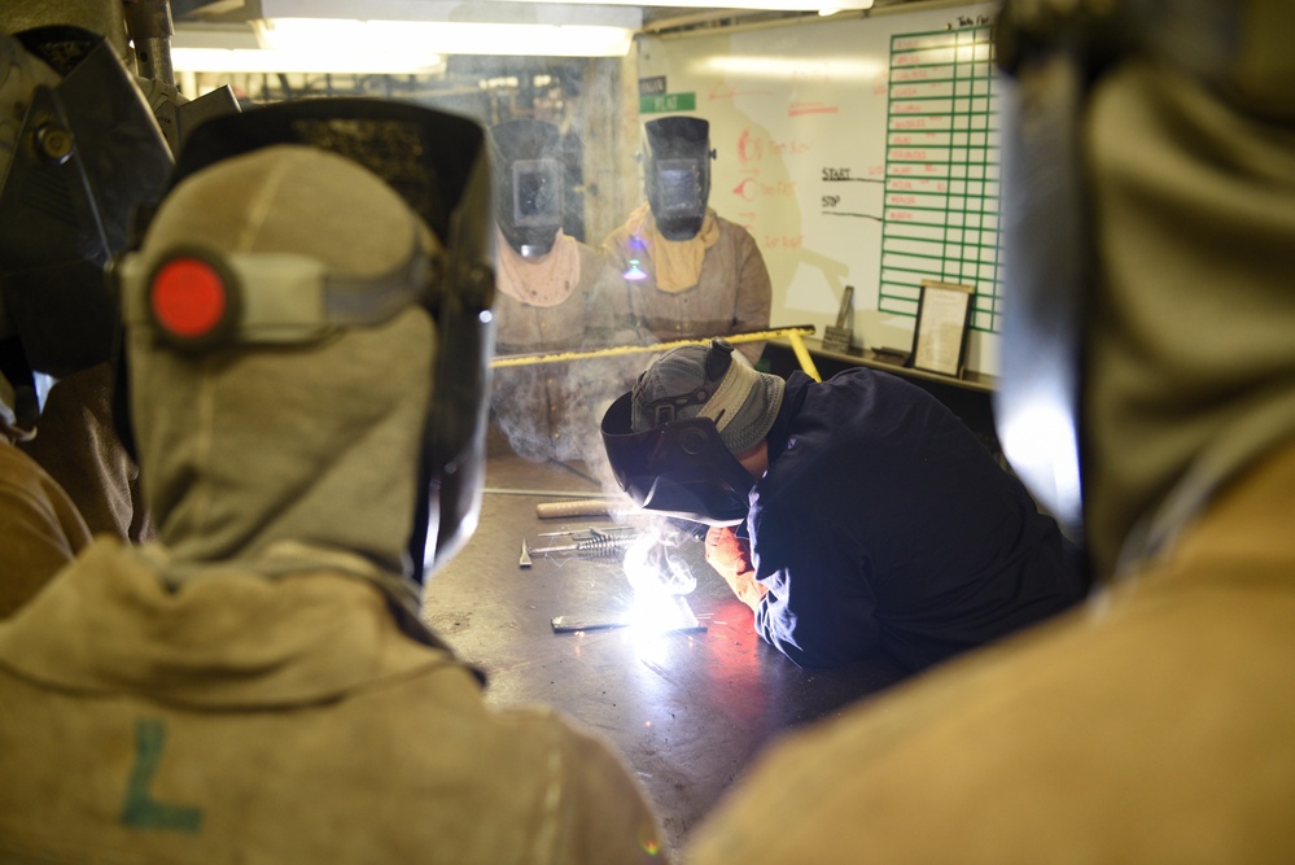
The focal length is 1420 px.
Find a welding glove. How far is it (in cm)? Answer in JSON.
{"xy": [734, 564], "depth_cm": 232.5}
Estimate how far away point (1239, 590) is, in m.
0.981
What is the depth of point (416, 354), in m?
1.212
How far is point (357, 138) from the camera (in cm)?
132.3
